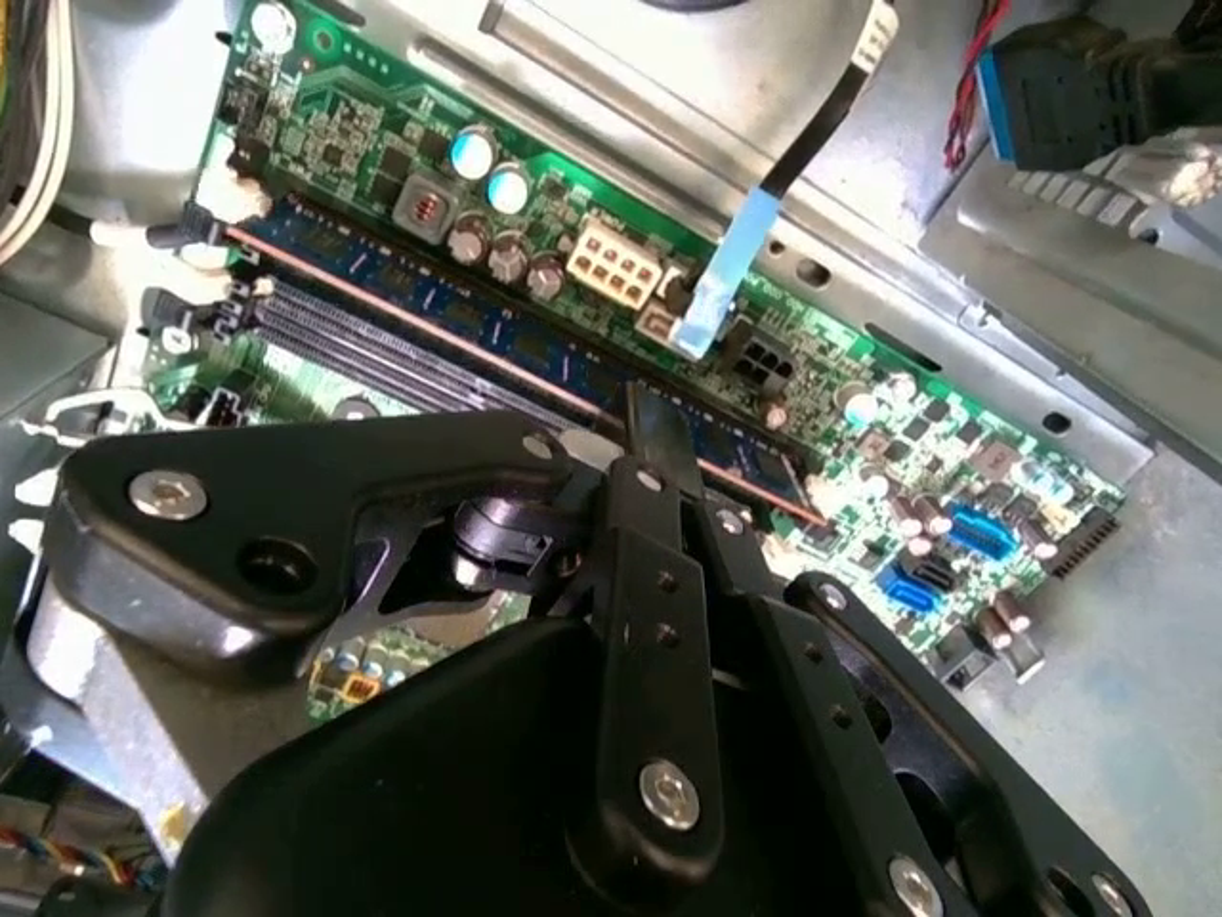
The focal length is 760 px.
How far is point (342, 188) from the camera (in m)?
0.159
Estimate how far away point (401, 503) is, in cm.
9.0
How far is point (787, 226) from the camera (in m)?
0.177
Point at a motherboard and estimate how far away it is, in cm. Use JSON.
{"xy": [434, 262], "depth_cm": 15.9}
